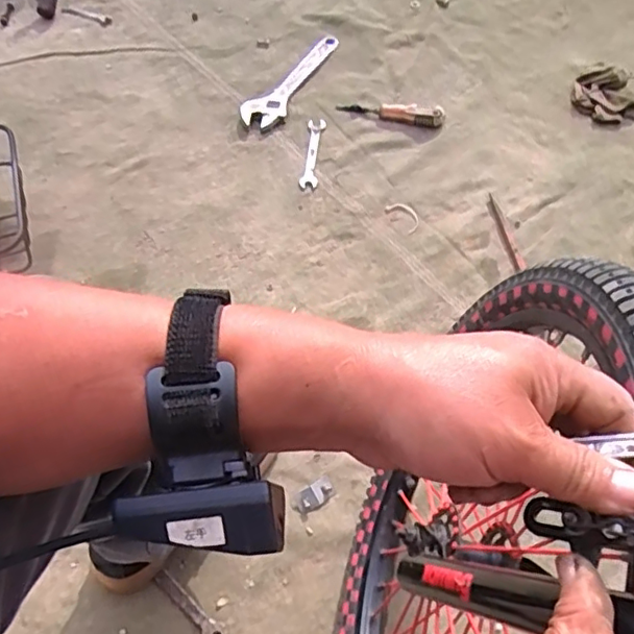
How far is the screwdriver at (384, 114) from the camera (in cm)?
102.5
